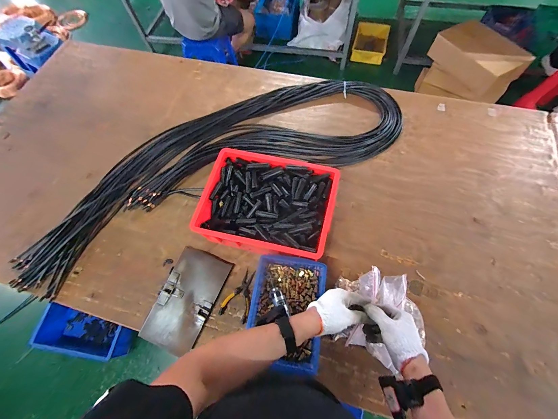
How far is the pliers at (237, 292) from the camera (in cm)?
79.2
